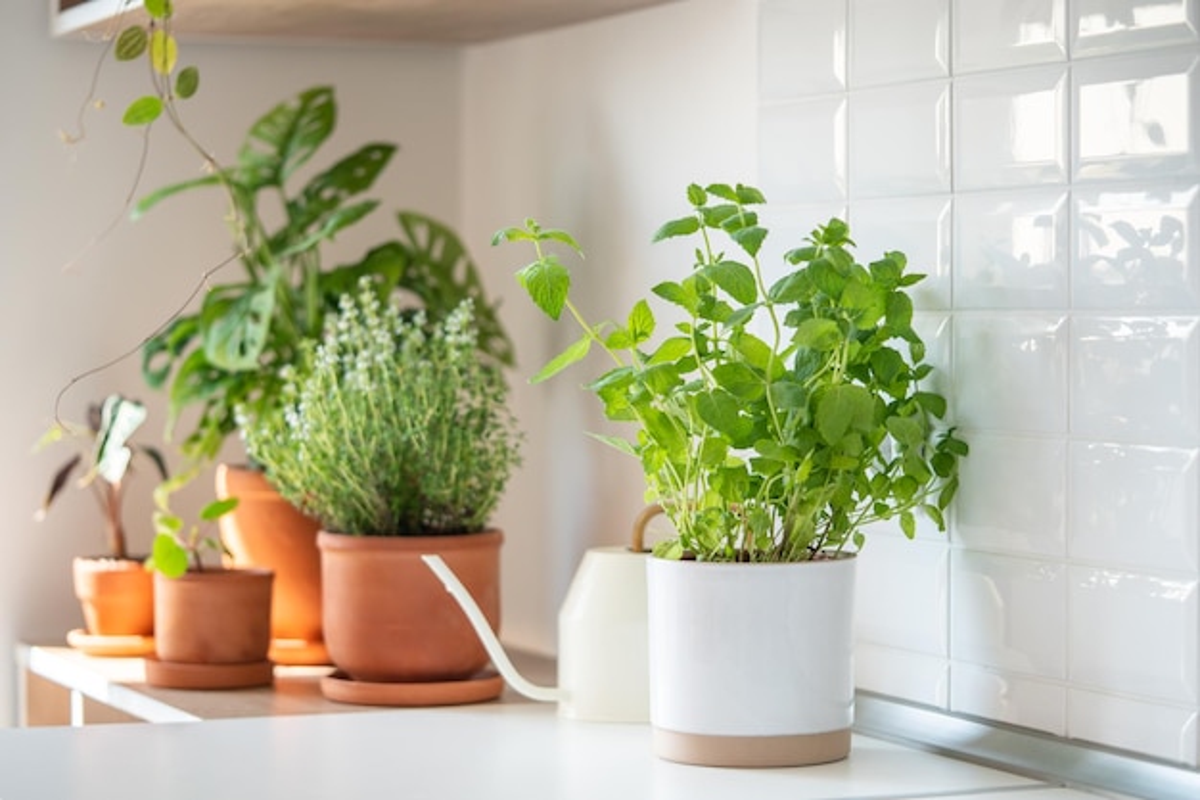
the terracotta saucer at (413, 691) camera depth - 2.610 m
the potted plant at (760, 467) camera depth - 2.255 m
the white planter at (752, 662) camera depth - 2.255 m
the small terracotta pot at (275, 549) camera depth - 2.893 m
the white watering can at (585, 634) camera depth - 2.478 m
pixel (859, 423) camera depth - 2.220 m
